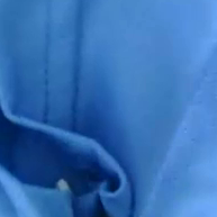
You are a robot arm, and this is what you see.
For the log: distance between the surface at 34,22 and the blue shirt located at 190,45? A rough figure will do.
Around 4 centimetres.

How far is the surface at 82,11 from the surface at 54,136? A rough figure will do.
Around 3 centimetres.

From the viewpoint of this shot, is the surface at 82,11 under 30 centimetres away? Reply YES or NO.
YES.

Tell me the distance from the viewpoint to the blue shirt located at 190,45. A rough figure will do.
Around 11 centimetres.

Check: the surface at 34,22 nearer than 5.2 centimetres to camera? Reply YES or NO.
NO.

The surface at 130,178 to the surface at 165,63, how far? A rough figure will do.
Around 3 centimetres.

